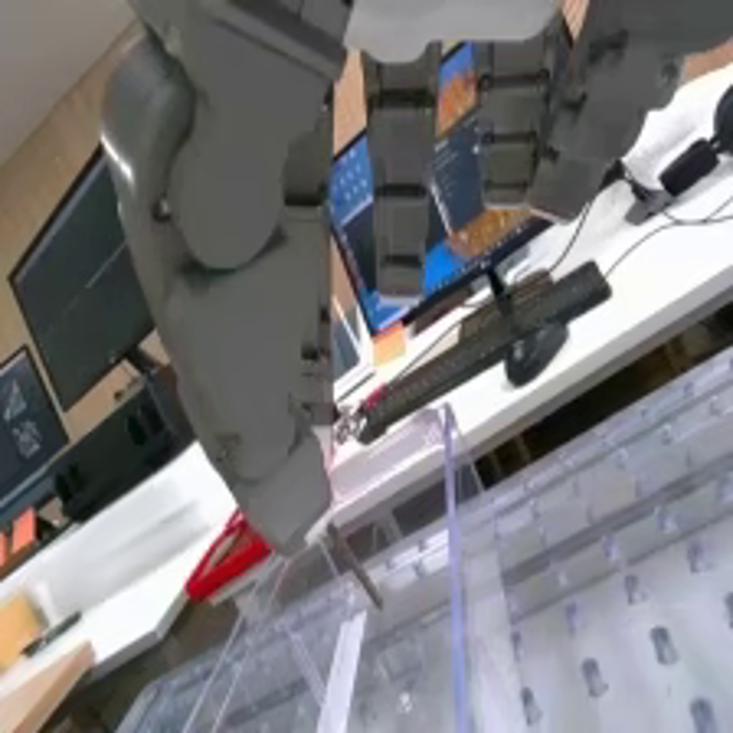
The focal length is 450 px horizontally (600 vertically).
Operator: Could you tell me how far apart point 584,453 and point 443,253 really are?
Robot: about 69.2 cm
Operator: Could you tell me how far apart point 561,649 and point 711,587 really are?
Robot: about 5.5 cm
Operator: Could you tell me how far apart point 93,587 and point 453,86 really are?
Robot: about 116.8 cm
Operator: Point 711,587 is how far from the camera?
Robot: about 15.8 cm
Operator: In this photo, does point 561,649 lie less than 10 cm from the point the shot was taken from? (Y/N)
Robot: N
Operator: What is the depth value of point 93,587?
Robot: about 105.3 cm
